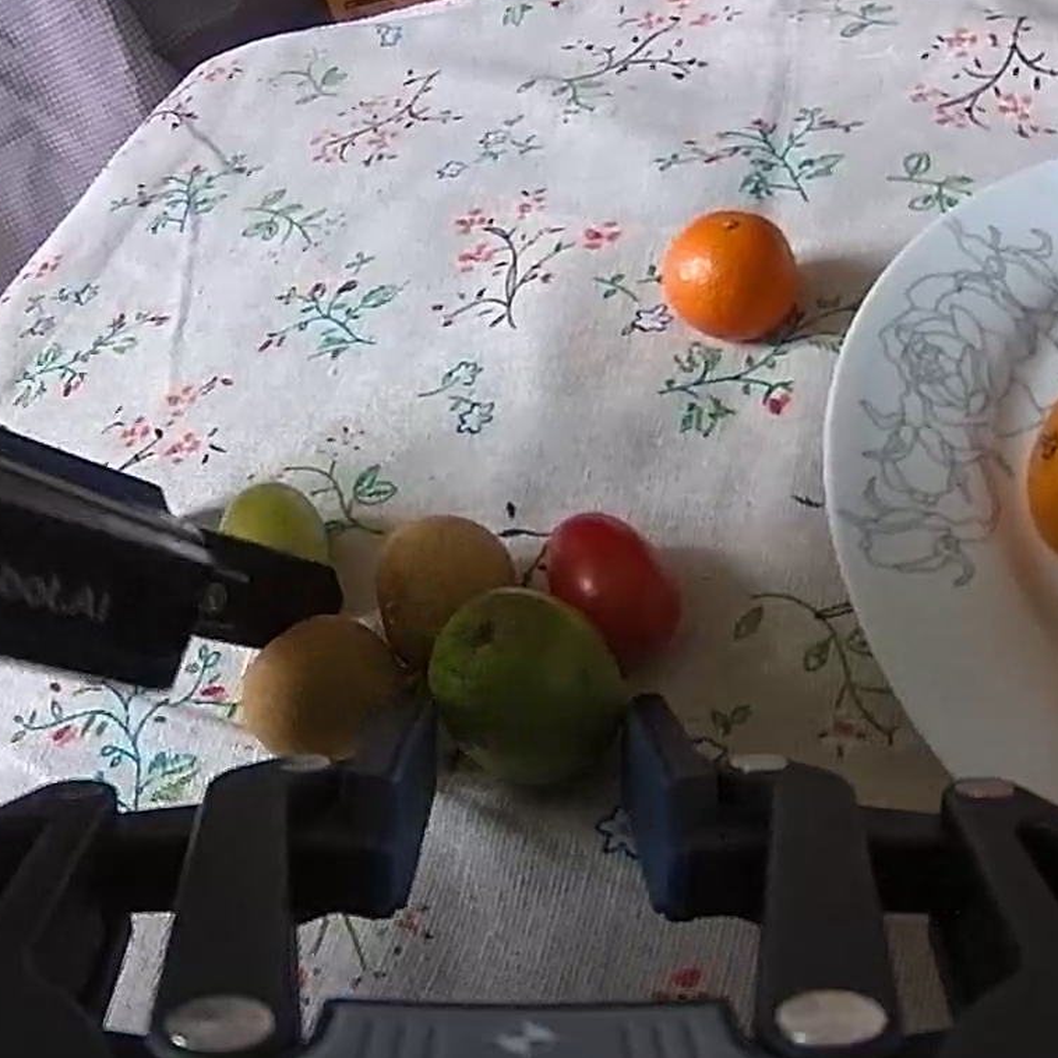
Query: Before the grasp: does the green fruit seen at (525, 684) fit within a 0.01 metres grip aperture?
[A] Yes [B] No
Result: B
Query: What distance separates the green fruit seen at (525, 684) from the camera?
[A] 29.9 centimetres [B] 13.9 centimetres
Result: B
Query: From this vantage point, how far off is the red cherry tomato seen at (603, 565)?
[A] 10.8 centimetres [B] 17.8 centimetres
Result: B
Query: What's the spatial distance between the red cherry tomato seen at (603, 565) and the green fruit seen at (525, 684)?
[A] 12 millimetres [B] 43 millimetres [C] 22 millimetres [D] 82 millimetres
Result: B
